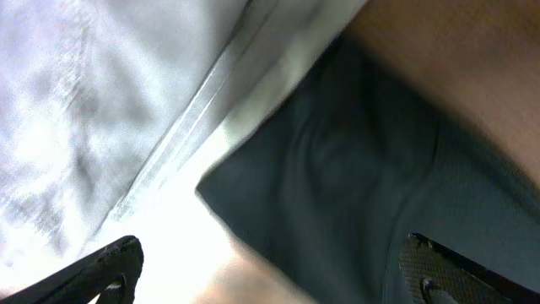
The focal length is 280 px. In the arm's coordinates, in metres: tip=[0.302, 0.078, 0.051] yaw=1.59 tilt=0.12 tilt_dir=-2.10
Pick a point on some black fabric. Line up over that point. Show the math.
Black fabric: pixel (359, 171)
Where the gripper would land: (282, 170)
Error right in the image ≈ 0.041 m
Error up in the image ≈ 0.002 m
Image right, in the arm's axes = (cos(yaw), sin(yaw)) = (cos(1.59), sin(1.59)) = (-0.019, 1.000)
Image up, in the arm's axes = (-sin(yaw), cos(yaw)) = (-1.000, -0.019)
Move = error right × image right + error up × image up = 0.041 × (-0.019, 1.000) + 0.002 × (-1.000, -0.019) = (-0.003, 0.041) m
New position = tip + move = (0.302, 0.078) + (-0.003, 0.041) = (0.299, 0.119) m
Length of the move = √((-0.003)² + 0.041²) = 0.041 m
Lined up before the move (within 0.02 m)? 0.041 ≥ 0.02, so no
